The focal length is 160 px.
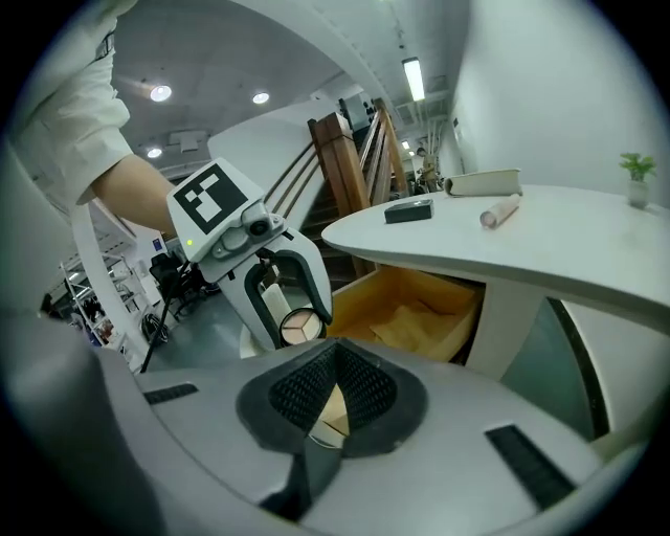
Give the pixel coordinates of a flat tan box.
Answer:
(483, 183)

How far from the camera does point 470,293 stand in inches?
8.74

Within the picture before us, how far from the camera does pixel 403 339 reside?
28.5 centimetres

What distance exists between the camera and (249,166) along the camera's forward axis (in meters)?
1.787

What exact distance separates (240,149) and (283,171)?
745 mm

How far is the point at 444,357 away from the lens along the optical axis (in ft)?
0.615

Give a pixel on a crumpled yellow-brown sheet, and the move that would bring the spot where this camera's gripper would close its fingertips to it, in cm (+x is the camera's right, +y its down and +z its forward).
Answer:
[409, 324], offset (15.9, 7.6, 20.0)

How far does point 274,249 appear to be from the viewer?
16.9 cm

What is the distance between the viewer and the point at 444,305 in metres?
0.284

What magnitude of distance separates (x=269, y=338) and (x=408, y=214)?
0.227 meters

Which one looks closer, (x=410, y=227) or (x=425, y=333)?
(x=410, y=227)

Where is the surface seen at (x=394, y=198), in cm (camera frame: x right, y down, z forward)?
(77.7, -90.4, 203.2)

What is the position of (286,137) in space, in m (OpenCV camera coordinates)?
(-0.922, -2.241, 2.295)

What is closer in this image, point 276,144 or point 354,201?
point 354,201

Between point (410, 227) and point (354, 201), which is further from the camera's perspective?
point (354, 201)

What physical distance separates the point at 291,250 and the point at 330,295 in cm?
6.7

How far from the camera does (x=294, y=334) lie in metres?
0.151

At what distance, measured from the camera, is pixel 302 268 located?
0.581 feet

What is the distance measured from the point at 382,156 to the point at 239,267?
2.226 metres
